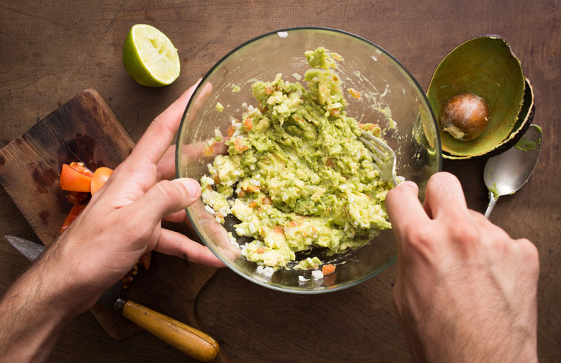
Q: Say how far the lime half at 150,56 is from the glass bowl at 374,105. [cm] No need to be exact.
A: 19
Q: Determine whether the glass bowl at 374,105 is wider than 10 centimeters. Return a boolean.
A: true
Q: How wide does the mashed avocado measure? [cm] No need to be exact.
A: 14
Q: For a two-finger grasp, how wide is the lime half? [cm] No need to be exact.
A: 4
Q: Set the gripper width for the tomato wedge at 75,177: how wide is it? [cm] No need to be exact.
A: 3
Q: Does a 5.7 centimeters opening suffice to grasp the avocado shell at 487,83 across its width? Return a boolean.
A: false
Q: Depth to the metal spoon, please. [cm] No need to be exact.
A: 42
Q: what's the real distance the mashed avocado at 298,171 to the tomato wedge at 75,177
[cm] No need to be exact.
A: 19
